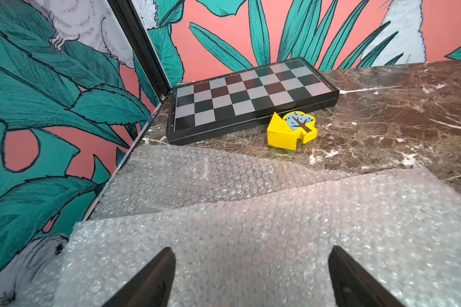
Query: How far sideways must you move the gripper to be aligned with the flat bubble wrap at (248, 210)? (in centimeters)
Result: Left 0.2 centimeters.
Query: I need the approach-axis distance from the fingertips to the flat bubble wrap at (248, 210). (in centimeters)
Result: Around 8.7 centimeters.
